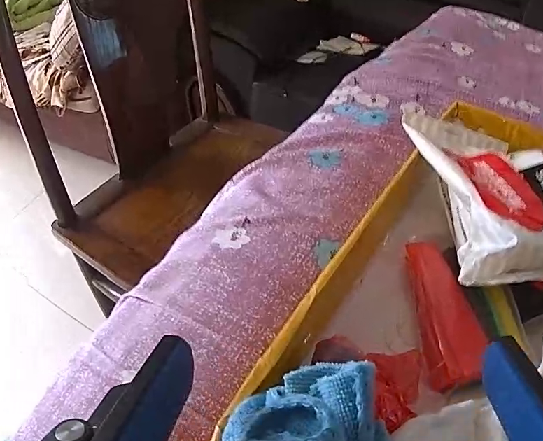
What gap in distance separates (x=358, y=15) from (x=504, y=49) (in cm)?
99.7

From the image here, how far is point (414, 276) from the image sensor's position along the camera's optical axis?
199 millimetres

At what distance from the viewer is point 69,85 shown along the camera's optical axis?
4.188 feet

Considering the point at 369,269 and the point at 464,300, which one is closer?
the point at 464,300

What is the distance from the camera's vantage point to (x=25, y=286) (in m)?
1.169

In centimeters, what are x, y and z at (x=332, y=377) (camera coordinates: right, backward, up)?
(1.6, -11.7, -4.5)

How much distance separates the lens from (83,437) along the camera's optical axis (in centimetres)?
7.1

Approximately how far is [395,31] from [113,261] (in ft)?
3.925

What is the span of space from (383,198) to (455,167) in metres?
0.038

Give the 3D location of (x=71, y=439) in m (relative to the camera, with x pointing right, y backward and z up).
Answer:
(-0.040, -0.070, -0.041)

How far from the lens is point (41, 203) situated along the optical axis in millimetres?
1432

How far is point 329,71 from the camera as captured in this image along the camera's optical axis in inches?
46.29

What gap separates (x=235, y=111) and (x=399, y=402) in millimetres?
1219

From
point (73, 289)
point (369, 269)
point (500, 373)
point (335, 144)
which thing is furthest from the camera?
point (73, 289)

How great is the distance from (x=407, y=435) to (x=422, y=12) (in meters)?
1.464

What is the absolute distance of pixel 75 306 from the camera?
1.124 m

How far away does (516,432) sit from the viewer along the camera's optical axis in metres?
0.076

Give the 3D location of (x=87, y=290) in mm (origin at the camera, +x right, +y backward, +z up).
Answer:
(-539, -1162, -197)

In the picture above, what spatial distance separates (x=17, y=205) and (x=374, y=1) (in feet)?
4.868

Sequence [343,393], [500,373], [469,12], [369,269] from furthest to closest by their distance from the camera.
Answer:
[469,12], [369,269], [343,393], [500,373]

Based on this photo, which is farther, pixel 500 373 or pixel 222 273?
pixel 222 273

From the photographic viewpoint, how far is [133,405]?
0.082 metres

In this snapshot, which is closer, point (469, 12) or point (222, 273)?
point (222, 273)
